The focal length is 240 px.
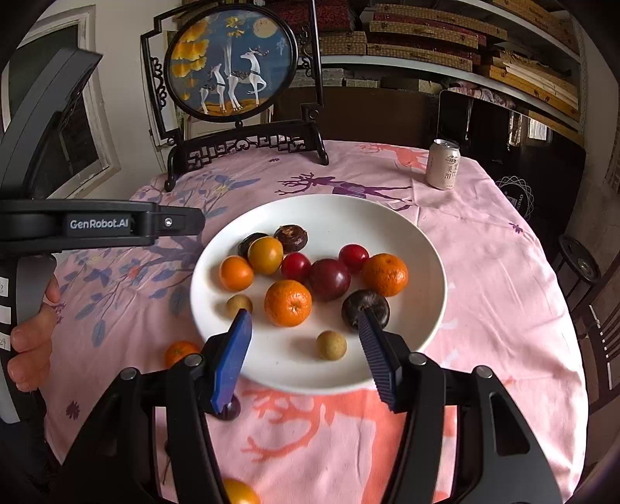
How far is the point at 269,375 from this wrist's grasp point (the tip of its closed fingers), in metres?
0.07

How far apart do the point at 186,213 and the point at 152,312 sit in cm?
16.5

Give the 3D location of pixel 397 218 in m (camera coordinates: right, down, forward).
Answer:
(0.111, -0.042, 0.276)

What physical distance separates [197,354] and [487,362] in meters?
0.23

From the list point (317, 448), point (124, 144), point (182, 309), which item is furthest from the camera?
point (124, 144)

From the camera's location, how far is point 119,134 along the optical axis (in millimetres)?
909

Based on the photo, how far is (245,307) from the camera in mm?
205

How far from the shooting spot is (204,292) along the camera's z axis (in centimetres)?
21.8

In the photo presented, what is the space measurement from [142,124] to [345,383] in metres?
1.59

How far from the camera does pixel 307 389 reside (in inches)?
5.50

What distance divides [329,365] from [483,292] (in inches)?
7.58

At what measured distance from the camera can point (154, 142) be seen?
1.15 m

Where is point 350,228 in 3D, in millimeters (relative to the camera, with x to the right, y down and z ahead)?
(55, -31, 302)

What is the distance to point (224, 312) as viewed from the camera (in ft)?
0.71

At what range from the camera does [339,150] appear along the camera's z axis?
1.868 ft

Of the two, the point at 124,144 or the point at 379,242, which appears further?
the point at 124,144

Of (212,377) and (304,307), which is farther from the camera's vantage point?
(304,307)

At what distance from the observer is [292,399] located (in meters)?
0.16

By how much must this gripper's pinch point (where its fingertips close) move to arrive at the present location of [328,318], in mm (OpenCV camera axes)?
(19, 24, 84)

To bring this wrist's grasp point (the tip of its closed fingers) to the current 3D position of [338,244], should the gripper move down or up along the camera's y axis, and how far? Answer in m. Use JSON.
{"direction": "up", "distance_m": 0.046}

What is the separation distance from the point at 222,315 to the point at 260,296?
4.4 centimetres

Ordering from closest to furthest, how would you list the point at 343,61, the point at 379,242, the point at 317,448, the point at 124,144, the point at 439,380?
the point at 439,380
the point at 317,448
the point at 379,242
the point at 343,61
the point at 124,144

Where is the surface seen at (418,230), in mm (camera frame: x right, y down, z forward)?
(128, -25, 252)

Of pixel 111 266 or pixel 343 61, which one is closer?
pixel 111 266

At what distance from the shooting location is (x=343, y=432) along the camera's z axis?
14.0 cm

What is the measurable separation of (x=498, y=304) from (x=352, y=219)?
21.6 cm

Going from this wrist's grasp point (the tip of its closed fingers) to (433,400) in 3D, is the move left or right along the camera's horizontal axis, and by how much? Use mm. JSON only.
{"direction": "right", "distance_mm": 37}
